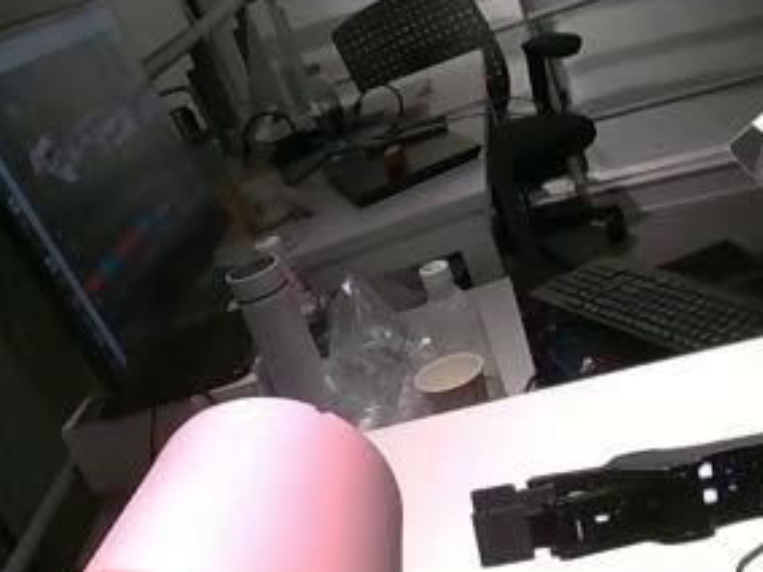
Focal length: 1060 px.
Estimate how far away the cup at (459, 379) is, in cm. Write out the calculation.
Physical size: about 6.5 cm
Edge pixels: (418, 390), (483, 374)
Apparent size = sqrt((483 - 418)^2 + (390 - 374)^2) = 67 px
Depth = focal length * physical size / apparent size = 1060 * 6.5 / 67 = 102.8 cm
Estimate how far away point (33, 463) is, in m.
1.65
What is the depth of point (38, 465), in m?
1.66
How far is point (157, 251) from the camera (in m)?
1.30
